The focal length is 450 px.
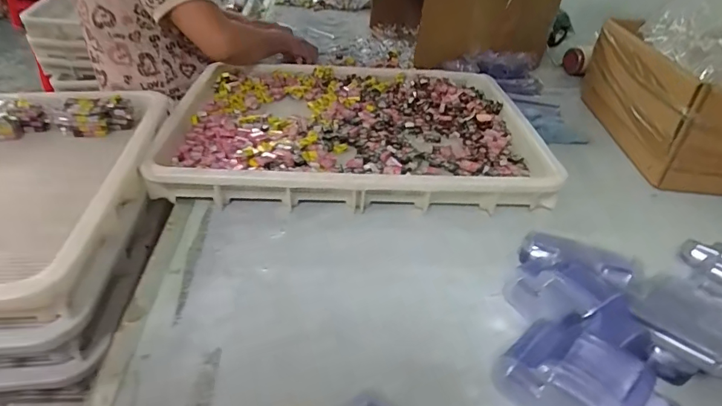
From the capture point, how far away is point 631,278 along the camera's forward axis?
21.20 inches

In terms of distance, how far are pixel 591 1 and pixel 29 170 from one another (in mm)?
1812

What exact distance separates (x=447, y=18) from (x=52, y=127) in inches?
37.44

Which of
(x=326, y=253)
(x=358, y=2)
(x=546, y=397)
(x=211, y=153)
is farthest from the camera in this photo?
(x=358, y=2)

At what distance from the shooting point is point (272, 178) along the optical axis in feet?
2.08

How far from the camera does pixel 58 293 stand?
44.9cm

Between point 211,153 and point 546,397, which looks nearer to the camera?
point 546,397

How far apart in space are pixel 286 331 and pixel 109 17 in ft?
2.52

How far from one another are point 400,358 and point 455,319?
82 millimetres

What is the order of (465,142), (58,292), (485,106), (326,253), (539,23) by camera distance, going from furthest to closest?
1. (539,23)
2. (485,106)
3. (465,142)
4. (326,253)
5. (58,292)

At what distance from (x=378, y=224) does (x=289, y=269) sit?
0.16 m

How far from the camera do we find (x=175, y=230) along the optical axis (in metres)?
0.64

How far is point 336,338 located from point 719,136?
69.7 centimetres

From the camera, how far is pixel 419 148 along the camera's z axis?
825 millimetres

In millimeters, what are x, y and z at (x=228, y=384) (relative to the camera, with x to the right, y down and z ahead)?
(-130, 178, 443)

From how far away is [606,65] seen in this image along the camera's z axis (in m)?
1.04

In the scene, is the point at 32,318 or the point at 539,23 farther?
the point at 539,23

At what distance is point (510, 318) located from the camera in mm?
518

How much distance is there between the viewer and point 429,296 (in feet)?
1.80

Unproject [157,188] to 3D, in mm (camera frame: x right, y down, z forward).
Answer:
(-298, -21, 662)

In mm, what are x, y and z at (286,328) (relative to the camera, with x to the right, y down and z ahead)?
(-82, 140, 503)

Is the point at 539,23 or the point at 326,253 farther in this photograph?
the point at 539,23

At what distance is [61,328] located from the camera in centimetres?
47.5
